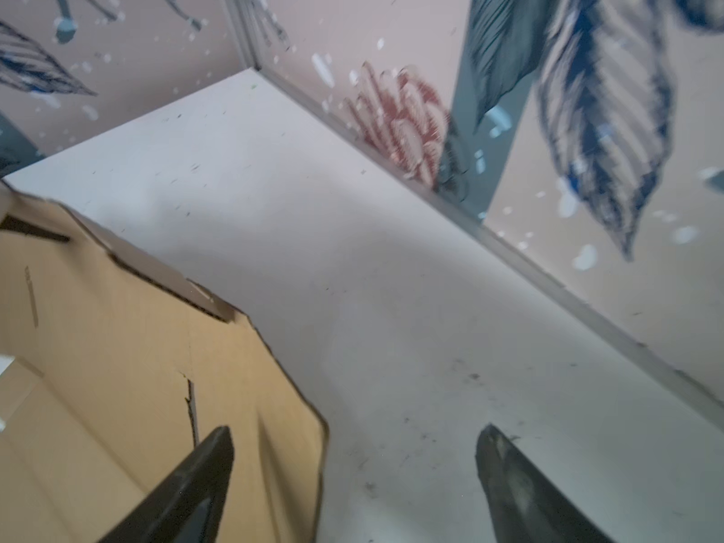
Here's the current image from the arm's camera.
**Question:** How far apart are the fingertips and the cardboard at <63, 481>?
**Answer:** 325 mm.

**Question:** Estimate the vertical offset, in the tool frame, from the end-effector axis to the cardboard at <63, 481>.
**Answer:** 182 mm down.

